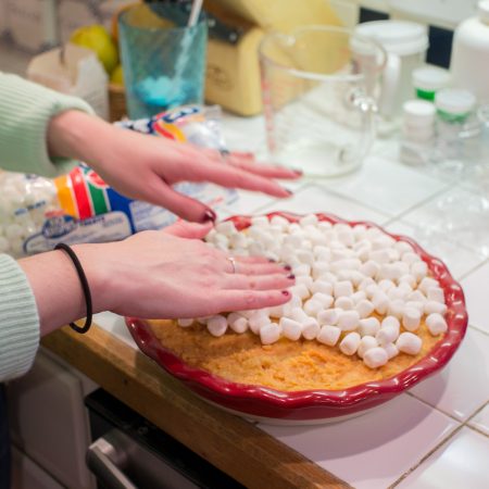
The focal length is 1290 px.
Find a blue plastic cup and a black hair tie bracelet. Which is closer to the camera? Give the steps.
Blue plastic cup: pixel (161, 58), depth ≈ 134.2 cm
Black hair tie bracelet: pixel (83, 286), depth ≈ 91.9 cm
Comparison: 91.9 < 134.2
Closer to the camera: black hair tie bracelet
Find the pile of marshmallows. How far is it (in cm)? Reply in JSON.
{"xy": [337, 288], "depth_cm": 102.8}
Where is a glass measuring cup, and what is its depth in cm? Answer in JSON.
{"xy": [320, 98], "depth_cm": 137.0}
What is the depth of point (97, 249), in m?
0.944
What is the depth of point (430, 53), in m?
1.468
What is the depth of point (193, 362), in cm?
97.0
